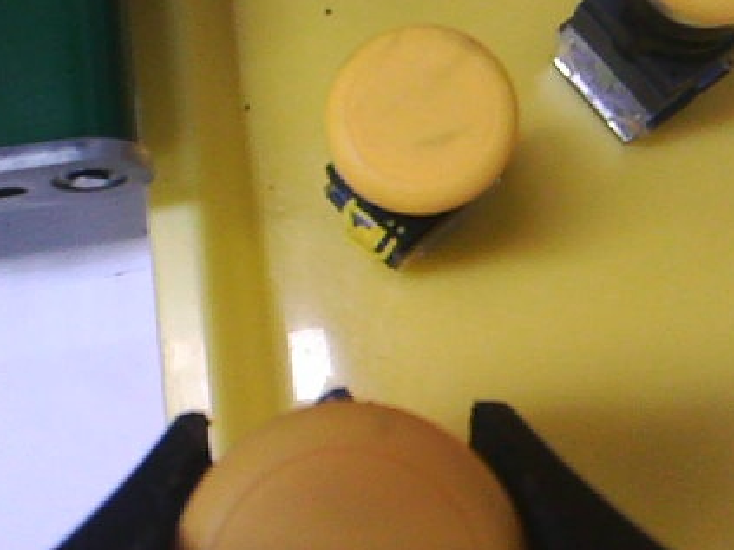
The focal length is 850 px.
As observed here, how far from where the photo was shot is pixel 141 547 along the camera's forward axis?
82 mm

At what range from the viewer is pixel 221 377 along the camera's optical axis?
0.21 metres

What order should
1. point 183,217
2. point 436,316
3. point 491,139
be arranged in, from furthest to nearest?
point 436,316, point 183,217, point 491,139

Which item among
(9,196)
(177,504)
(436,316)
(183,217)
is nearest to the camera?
(177,504)

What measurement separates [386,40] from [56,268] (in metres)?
0.13

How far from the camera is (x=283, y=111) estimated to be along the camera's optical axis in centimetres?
24.4

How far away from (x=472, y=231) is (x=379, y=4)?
0.07 meters

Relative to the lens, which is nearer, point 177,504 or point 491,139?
point 177,504

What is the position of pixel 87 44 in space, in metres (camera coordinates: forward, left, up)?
(0.177, 0.059, 0.049)

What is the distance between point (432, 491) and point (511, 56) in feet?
0.59

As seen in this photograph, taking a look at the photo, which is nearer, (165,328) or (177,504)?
(177,504)

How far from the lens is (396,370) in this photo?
23.0cm

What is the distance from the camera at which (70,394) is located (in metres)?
0.23

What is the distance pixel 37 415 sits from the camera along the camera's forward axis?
0.23m

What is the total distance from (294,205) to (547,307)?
75 mm

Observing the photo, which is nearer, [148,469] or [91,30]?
[148,469]

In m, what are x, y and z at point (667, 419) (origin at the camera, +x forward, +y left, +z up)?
(0.226, -0.077, -0.037)

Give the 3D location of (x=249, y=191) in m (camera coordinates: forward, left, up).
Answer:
(0.237, 0.033, 0.023)

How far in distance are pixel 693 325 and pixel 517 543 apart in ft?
0.51

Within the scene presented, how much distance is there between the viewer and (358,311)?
0.764ft

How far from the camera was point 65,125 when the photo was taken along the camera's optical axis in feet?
0.56

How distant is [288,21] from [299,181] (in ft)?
0.16

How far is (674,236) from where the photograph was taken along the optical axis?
0.23m
